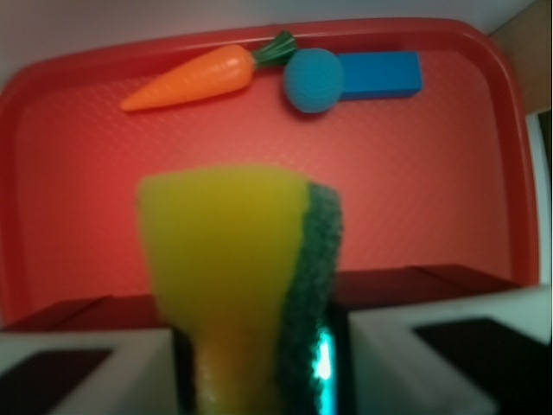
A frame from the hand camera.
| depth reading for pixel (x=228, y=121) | 203 mm. |
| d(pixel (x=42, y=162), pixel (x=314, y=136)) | 199 mm. |
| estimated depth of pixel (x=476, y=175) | 211 mm. |
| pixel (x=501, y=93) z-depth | 205 mm. |
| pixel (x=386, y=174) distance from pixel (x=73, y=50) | 242 mm. |
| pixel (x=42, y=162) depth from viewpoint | 198 mm. |
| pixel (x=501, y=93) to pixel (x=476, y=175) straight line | 68 mm. |
